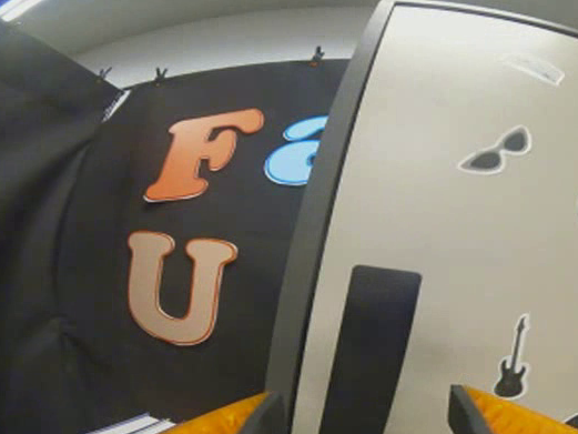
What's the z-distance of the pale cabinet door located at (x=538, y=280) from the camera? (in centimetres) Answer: It's 17 cm away.
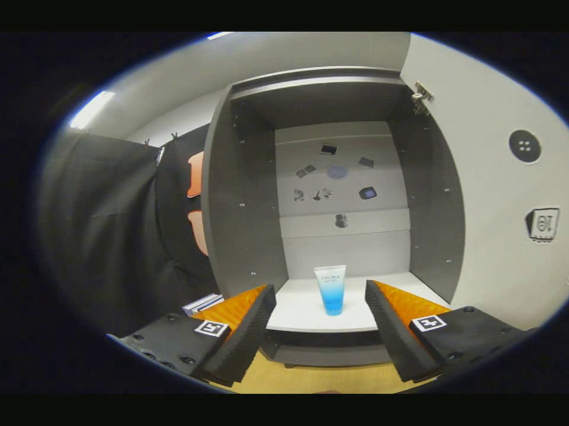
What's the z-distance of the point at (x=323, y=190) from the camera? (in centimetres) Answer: It's 57 cm away.
